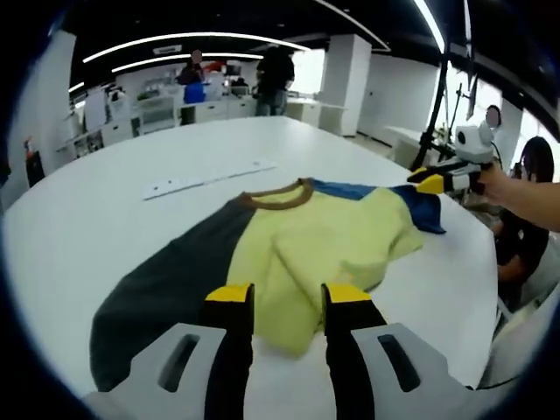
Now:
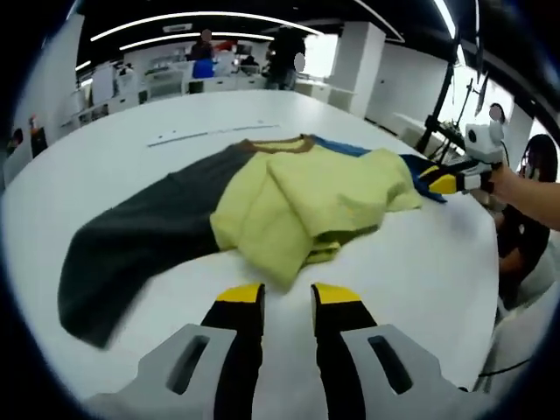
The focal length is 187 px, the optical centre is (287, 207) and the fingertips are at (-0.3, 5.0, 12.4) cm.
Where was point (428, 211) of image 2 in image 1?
[428, 247]
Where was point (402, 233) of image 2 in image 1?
[404, 278]
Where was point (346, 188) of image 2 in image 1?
[349, 247]
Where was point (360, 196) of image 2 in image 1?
[363, 256]
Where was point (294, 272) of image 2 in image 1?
[305, 343]
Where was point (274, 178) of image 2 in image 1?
[276, 245]
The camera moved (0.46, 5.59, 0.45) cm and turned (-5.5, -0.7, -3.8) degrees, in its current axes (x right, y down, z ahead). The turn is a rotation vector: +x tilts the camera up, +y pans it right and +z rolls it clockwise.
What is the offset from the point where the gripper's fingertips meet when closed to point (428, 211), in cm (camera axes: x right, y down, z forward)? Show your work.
Match in image 1: (428, 247)
Lens distortion: too large to triangulate
Depth by eye ~ 24.0 cm
Right of the camera ~ 23.0 cm
Down from the camera ~ 0.7 cm
From the fingertips = (right, down, depth) - fingertips = (23.0, 0.7, 24.0) - (-0.3, 5.0, 12.4) = (23.3, -4.3, 11.6) cm
Between the fingers? no
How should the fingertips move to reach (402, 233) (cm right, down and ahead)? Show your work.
Match in image 1: (404, 278)
Lens distortion: too large to triangulate
Depth by eye ~ 19.2 cm
Right of the camera ~ 13.8 cm
Down from the camera ~ 3.1 cm
From the fingertips = (right, down, depth) - fingertips = (13.8, 3.1, 19.2) - (-0.3, 5.0, 12.4) = (14.1, -1.9, 6.8) cm
Between the fingers? no
